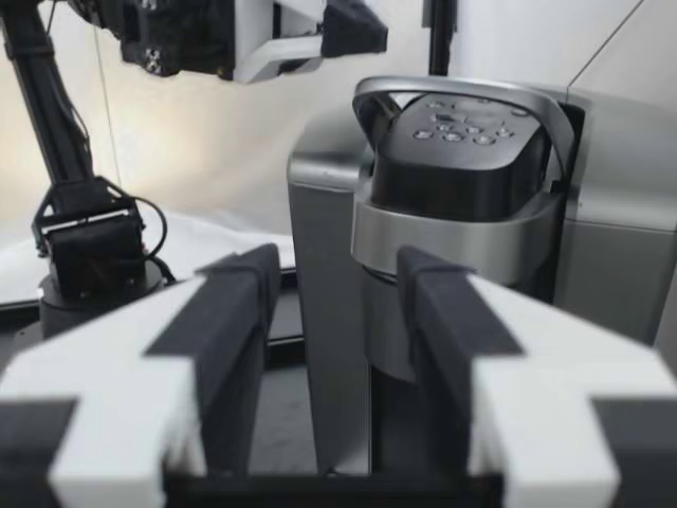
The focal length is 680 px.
Input: Compare the depth of the spot at pixel (x=268, y=437) and the machine seen at (x=465, y=191); which is closer to the camera? Tell me briefly.
Output: The machine seen at (x=465, y=191) is closer to the camera.
Input: From the camera's viewpoint, is the spot at pixel (x=438, y=47) closer in than the spot at pixel (x=275, y=101)?
Output: Yes.
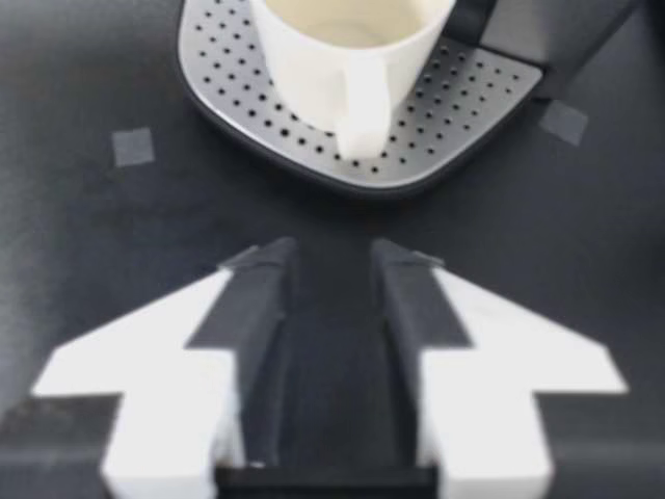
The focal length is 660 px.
Input: Compare the depth of the cup seen at (x=343, y=53) and the spot at pixel (x=629, y=285); which is closer to the camera? Tell me briefly.
Output: The cup seen at (x=343, y=53) is closer to the camera.
Input: From the camera's viewpoint, is the spot at pixel (x=358, y=113) closer in than the spot at pixel (x=623, y=52)?
Output: Yes.
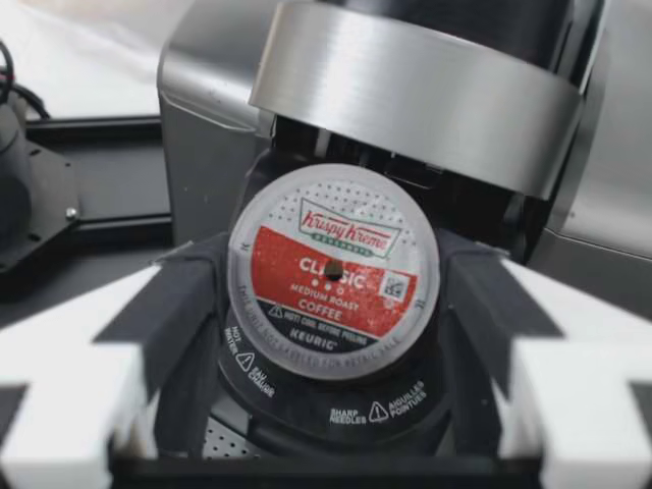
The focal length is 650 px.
Input: Compare the depth of the spot at pixel (x=206, y=184) and the spot at pixel (x=66, y=155); which is closer to the camera? Tell me briefly.
Output: The spot at pixel (x=206, y=184) is closer to the camera.
Input: From the camera's viewpoint, is the spot at pixel (x=32, y=257) closer in than the spot at pixel (x=87, y=370)?
Output: No.
